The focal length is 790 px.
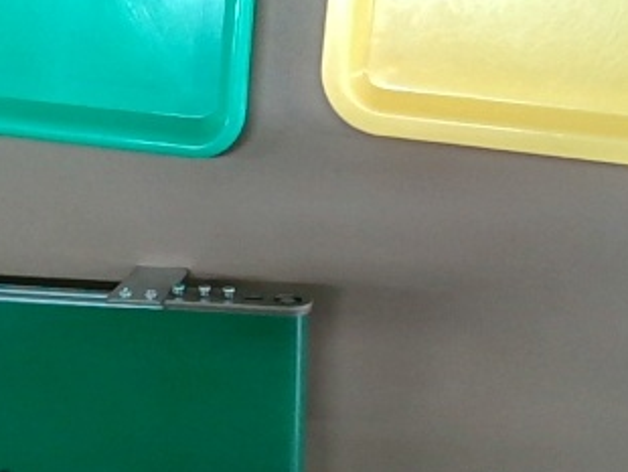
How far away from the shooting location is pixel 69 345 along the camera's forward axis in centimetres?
44.9

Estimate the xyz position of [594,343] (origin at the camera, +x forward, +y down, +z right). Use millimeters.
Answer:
(494, 67, 175)

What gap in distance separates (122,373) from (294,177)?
0.155m

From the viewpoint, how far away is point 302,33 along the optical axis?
18.20 inches

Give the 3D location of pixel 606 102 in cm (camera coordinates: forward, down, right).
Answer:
(45.8, -7.8, 17.1)

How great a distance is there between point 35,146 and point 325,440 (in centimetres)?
26.9

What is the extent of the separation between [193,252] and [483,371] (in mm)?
200

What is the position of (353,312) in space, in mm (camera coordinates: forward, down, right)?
(503, 49, 25)

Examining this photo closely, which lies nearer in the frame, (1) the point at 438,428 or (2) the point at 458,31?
(2) the point at 458,31

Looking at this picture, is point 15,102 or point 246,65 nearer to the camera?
point 246,65

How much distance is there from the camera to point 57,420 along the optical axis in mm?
462

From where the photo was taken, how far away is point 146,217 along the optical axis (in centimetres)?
50.0

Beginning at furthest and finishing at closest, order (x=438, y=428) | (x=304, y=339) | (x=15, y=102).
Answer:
(x=438, y=428)
(x=15, y=102)
(x=304, y=339)

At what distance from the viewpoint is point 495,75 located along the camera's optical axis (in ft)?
1.506

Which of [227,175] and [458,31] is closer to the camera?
[458,31]

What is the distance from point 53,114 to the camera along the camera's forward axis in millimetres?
476

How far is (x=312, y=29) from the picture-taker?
461mm

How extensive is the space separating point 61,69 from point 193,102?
0.085 m

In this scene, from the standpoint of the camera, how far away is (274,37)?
1.523ft

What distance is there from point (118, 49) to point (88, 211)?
106mm

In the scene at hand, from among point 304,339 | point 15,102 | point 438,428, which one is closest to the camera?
point 304,339

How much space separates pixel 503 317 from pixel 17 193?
321mm

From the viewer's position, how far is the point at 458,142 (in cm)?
45.1
